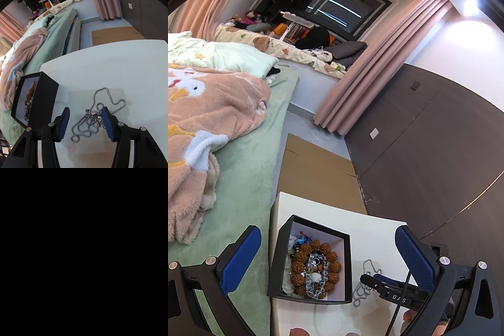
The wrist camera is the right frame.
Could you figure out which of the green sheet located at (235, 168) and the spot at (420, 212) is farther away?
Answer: spot at (420, 212)
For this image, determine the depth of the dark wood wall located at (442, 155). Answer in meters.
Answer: 0.793
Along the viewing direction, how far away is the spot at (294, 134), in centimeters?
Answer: 134.1
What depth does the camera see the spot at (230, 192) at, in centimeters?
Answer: 22.7
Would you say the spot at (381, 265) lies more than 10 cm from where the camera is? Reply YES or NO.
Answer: YES
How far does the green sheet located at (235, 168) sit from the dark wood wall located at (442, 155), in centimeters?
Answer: 98.7
